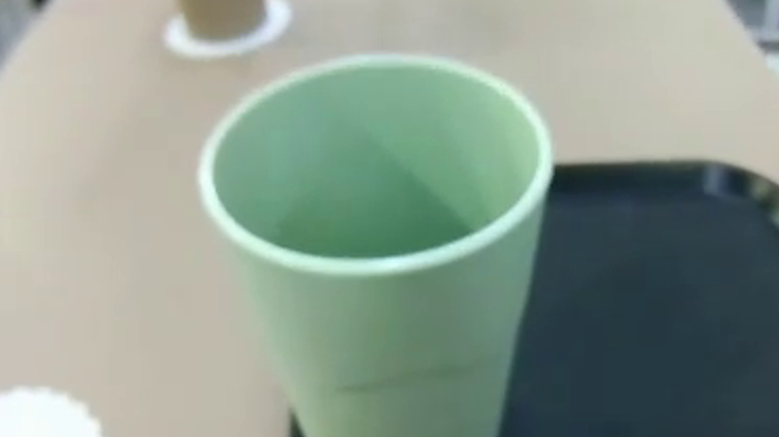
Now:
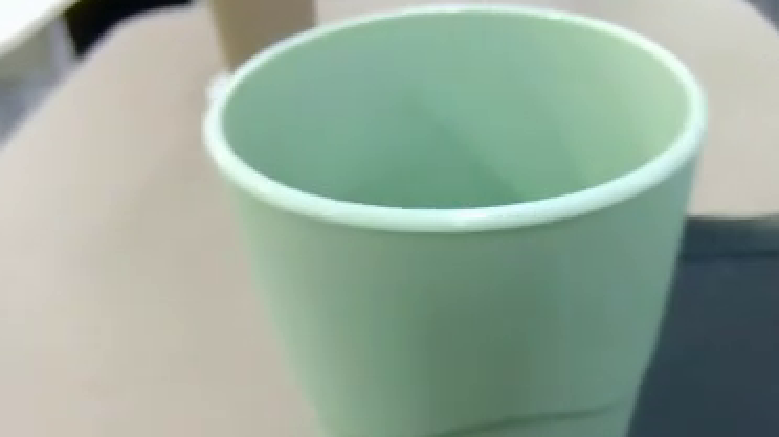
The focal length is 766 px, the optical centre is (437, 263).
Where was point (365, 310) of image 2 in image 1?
[324, 316]
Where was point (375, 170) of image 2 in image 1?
[325, 178]
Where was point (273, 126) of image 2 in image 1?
[249, 162]
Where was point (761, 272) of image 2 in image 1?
[657, 213]
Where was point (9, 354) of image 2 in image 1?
[11, 300]
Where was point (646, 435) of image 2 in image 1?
[549, 357]
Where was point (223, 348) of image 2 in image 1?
[198, 286]
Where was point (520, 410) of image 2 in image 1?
[429, 370]
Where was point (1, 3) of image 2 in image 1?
out of view
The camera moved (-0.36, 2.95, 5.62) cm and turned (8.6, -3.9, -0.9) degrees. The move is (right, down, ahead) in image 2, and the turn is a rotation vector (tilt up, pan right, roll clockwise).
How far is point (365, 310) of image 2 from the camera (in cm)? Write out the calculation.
Same point in image 1: (324, 316)
Lens distortion: small
Without the rotation = (324, 316) rotated by (-8.6, 3.9, 0.9) degrees = (373, 431)
Shift in y = 431 - 310 = 121 px
Pixels from centre = 431 - 263 = 168 px
Depth = (focal length * move down - pixels from centre * move ahead) / shift = (766 * 2.95 - 168 * 5.62) / 121 = (2259.7 - 944.16) / 121 = 1315.54 / 121 = 10.9 cm
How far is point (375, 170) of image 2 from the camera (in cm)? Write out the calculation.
Same point in image 1: (325, 178)
Lens distortion: small
Without the rotation = (325, 178) rotated by (-8.6, 3.9, 0.9) degrees = (379, 292)
Shift in y = 292 - 170 = 122 px
Pixels from centre = 292 - 263 = 29 px
Depth = (focal length * move down - pixels from centre * move ahead) / shift = (766 * 2.95 - 29 * 5.62) / 122 = (2259.7 - 162.98) / 122 = 2096.72 / 122 = 17.2 cm
